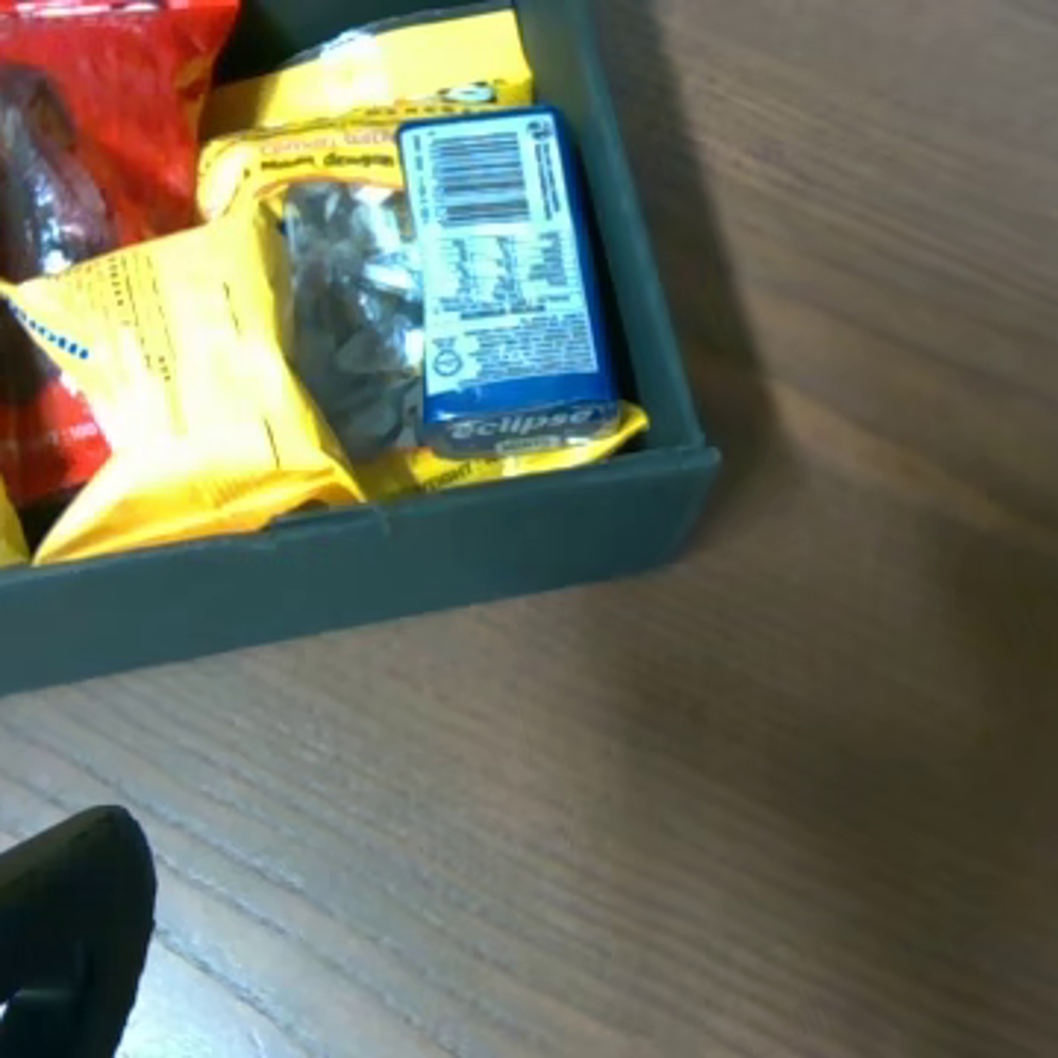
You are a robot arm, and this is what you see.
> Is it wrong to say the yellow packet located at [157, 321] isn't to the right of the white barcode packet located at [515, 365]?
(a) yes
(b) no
(b)
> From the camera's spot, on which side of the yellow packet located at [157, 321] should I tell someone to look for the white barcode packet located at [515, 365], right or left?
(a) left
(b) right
(b)
